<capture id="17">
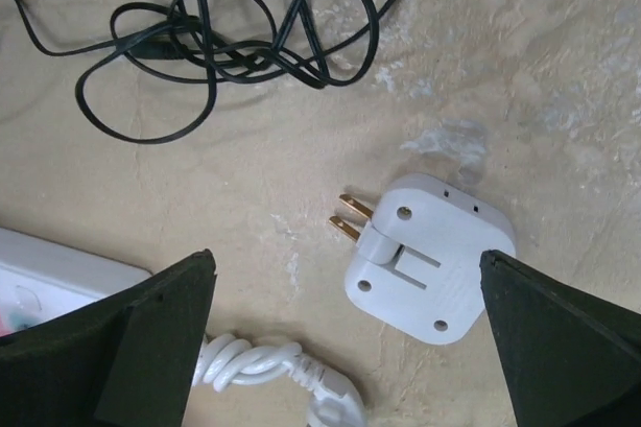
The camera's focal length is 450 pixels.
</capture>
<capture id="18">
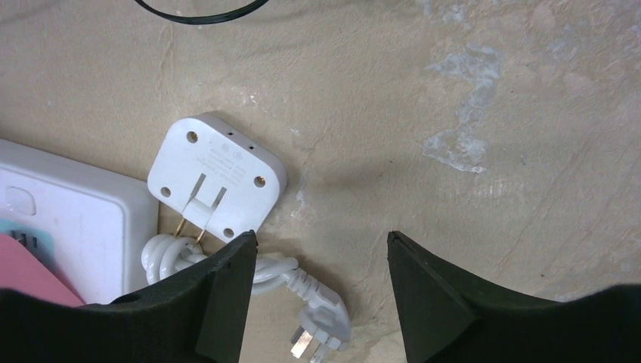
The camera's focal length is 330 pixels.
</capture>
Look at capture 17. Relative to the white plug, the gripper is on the left.
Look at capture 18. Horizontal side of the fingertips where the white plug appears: left
